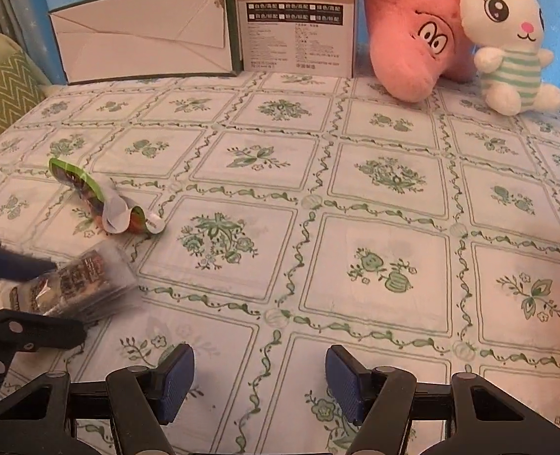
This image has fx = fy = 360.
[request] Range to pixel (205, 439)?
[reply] 14.1 centimetres
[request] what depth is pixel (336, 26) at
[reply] 36.9 centimetres
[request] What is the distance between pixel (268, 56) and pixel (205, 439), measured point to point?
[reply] 40.4 centimetres
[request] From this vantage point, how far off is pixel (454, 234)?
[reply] 22.2 centimetres
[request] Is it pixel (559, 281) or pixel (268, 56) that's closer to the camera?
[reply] pixel (559, 281)
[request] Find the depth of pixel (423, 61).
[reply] 33.2 centimetres
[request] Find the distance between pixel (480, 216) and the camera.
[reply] 23.3 centimetres
